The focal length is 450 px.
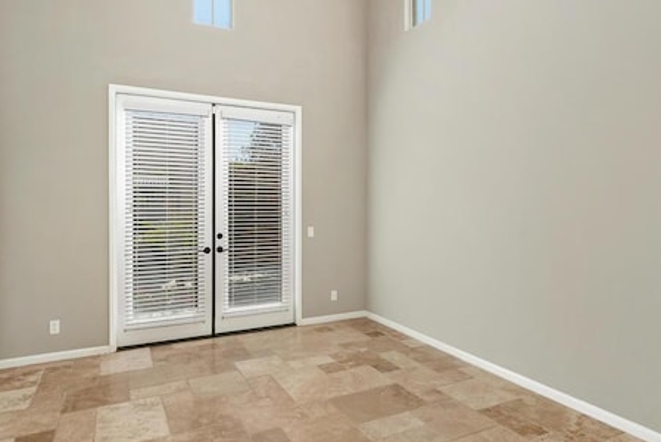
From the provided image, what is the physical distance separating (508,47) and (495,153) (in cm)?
90

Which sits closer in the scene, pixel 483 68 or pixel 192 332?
pixel 483 68

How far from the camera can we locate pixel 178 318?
492cm

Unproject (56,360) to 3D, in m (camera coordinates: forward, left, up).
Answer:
(4.37, 2.55, -1.29)

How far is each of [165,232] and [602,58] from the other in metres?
4.19

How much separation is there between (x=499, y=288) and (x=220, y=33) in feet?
12.8

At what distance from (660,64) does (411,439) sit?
282 cm

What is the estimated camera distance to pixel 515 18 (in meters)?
3.65

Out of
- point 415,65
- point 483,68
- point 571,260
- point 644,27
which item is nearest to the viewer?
point 644,27

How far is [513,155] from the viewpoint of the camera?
3.75m

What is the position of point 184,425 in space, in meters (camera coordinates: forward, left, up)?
(3.17, 0.98, -1.37)

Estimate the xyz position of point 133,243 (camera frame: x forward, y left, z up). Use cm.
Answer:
(464, 199, -22)

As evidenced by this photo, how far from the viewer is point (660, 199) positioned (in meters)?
2.75

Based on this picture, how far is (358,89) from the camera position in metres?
5.75

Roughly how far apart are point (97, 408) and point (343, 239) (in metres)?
3.20

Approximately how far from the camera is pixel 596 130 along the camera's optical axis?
3.09m

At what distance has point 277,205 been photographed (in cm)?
540

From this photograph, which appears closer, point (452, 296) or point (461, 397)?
point (461, 397)

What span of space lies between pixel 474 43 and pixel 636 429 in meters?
3.25

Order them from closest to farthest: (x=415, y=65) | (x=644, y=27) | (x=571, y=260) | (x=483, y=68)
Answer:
1. (x=644, y=27)
2. (x=571, y=260)
3. (x=483, y=68)
4. (x=415, y=65)

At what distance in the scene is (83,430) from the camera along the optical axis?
3.10m

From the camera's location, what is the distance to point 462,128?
4.27m

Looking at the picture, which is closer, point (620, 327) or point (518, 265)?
point (620, 327)
